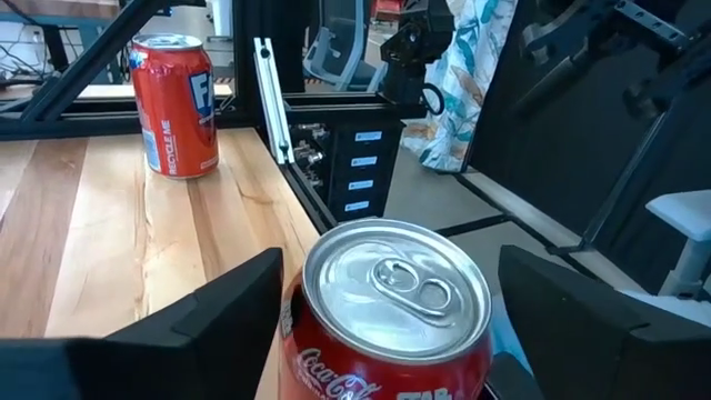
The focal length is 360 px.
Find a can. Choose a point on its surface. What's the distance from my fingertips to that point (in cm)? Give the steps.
Where the fingertips would meet: at (391, 265), depth: about 11.0 cm
Can: at (169, 60), depth: about 29.4 cm
Ahead = object depth - fingertip depth = 29.4 - 11.0 = 18.4 cm
Right of the fingertips: about -16.5 cm
Down from the fingertips: about -13.6 cm
Distance = sqrt(ahead^2 + right^2 + down^2) = sqrt(18.4^2 + (-16.5)^2 + (-13.6)^2) = 28.2 cm
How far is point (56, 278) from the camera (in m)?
0.24
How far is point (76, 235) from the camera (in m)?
0.27
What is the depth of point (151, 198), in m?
0.33
